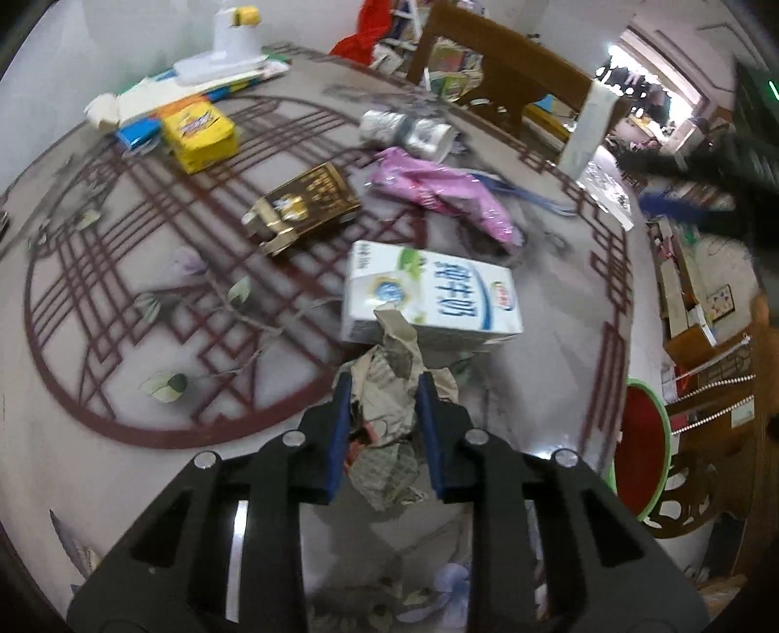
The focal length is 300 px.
To fit around the small white carton @ (461, 304), the fingers should spread 0.058 meters.
When the small white carton @ (461, 304) and the yellow box @ (201, 137) are compared by distance to the camera, the closer is the small white carton.
